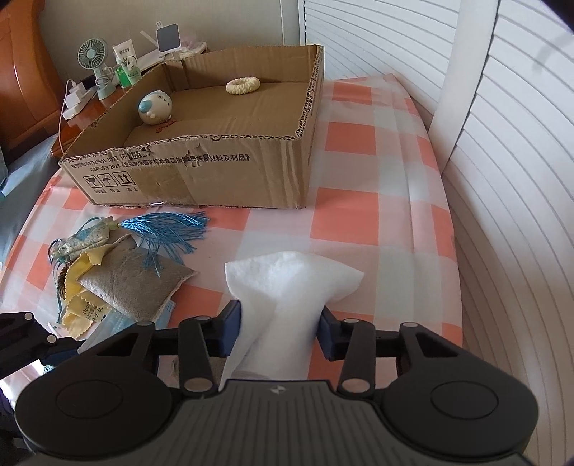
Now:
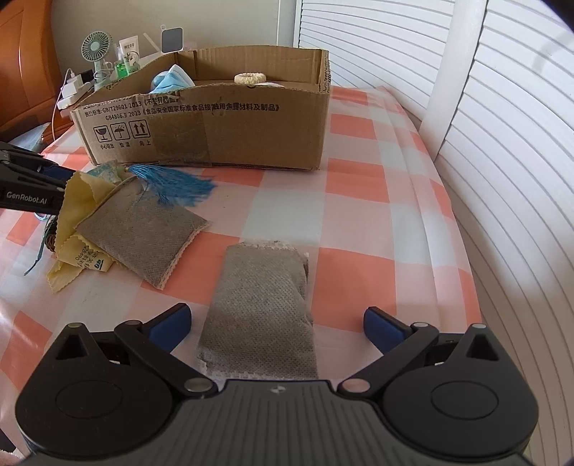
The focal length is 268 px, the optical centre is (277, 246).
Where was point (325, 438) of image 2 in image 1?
on the gripper
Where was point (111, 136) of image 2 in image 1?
[100, 183]
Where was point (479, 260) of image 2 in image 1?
[487, 280]
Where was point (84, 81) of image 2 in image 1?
[87, 88]
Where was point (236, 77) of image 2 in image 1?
[228, 85]
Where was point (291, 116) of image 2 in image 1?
[264, 164]
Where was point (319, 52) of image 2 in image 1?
[314, 49]
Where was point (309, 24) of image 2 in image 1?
[313, 4]
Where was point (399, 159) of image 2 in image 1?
[399, 181]
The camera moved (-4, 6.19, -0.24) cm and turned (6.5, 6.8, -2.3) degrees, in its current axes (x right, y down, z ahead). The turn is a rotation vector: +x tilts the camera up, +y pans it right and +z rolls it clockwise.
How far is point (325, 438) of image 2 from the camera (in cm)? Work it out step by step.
Match in image 1: it moves with the camera, so can't triangulate
Estimated depth ≈ 4.0 cm
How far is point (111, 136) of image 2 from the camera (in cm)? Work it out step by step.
Match in image 1: (100, 183)
Lens distortion: too large to triangulate
Estimated depth ≈ 21.1 cm
